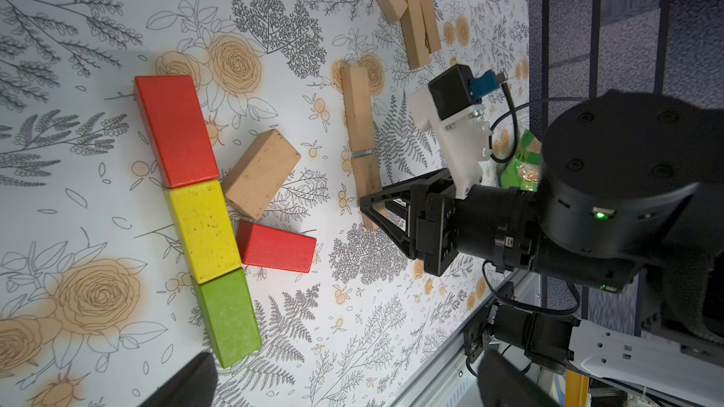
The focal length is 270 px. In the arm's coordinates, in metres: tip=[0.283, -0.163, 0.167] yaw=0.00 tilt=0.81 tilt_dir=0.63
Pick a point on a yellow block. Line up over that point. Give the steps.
Yellow block: at (204, 229)
Going straight down, the gripper lands at: (231, 285)
Error right in the image ≈ -0.017 m
Error up in the image ≈ 0.038 m
Image right, in the arm's axes = (cos(yaw), sin(yaw)) = (cos(0.00), sin(0.00)) = (1.000, 0.000)
Image up, in the arm's axes = (-sin(yaw), cos(yaw)) = (0.000, 1.000)
Move = error right × image right + error up × image up = -0.017 × (1.000, 0.000) + 0.038 × (0.000, 1.000) = (-0.017, 0.038) m
Target = tip + move = (0.283, -0.163) + (-0.017, 0.038) = (0.266, -0.125) m
Length of the move = √((-0.017)² + 0.038²) = 0.042 m
Lined up before moving (within 0.02 m)? 0.042 ≥ 0.02, so no
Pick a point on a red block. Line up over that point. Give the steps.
Red block: at (175, 130)
Going straight down, the gripper lands at: (231, 285)
Error right in the image ≈ -0.032 m
Error up in the image ≈ 0.094 m
Image right, in the arm's axes = (cos(yaw), sin(yaw)) = (cos(0.00), sin(0.00)) = (1.000, 0.000)
Image up, in the arm's axes = (-sin(yaw), cos(yaw)) = (0.000, 1.000)
Move = error right × image right + error up × image up = -0.032 × (1.000, 0.000) + 0.094 × (0.000, 1.000) = (-0.032, 0.094) m
Target = tip + move = (0.283, -0.163) + (-0.032, 0.094) = (0.251, -0.069) m
Length of the move = √((-0.032)² + 0.094²) = 0.099 m
Lined up before moving (within 0.02 m)? 0.099 ≥ 0.02, so no
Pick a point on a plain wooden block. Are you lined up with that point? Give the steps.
Plain wooden block: at (260, 173)
Going straight down, the gripper lands at: (231, 285)
Error right in the image ≈ 0.020 m
Error up in the image ≈ 0.074 m
Image right, in the arm's axes = (cos(yaw), sin(yaw)) = (cos(0.00), sin(0.00)) = (1.000, 0.000)
Image up, in the arm's axes = (-sin(yaw), cos(yaw)) = (0.000, 1.000)
Move = error right × image right + error up × image up = 0.020 × (1.000, 0.000) + 0.074 × (0.000, 1.000) = (0.020, 0.074) m
Target = tip + move = (0.283, -0.163) + (0.020, 0.074) = (0.303, -0.089) m
Length of the move = √(0.020² + 0.074²) = 0.077 m
Lined up (within 0.02 m)? 0.077 ≥ 0.02, so no
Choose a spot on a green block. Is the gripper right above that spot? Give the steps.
Green block: at (227, 315)
Going straight down, the gripper lands at: (231, 285)
Error right in the image ≈ -0.002 m
Error up in the image ≈ -0.019 m
Image right, in the arm's axes = (cos(yaw), sin(yaw)) = (cos(0.00), sin(0.00)) = (1.000, 0.000)
Image up, in the arm's axes = (-sin(yaw), cos(yaw)) = (0.000, 1.000)
Move = error right × image right + error up × image up = -0.002 × (1.000, 0.000) + (-0.019) × (0.000, 1.000) = (-0.002, -0.019) m
Target = tip + move = (0.283, -0.163) + (-0.002, -0.019) = (0.281, -0.182) m
Length of the move = √((-0.002)² + (-0.019)²) = 0.019 m
Lined up (within 0.02 m)? 0.019 < 0.02, so yes
